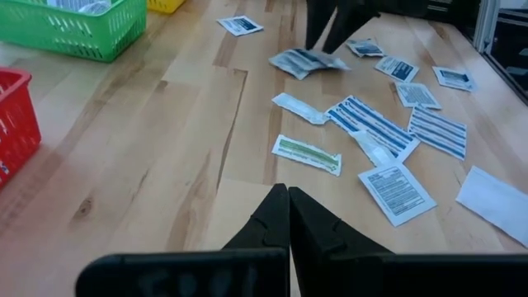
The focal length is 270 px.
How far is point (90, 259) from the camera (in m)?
0.158
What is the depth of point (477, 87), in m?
0.362
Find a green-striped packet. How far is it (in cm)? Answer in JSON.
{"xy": [290, 148], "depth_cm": 23.8}
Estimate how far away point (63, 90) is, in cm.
25.0
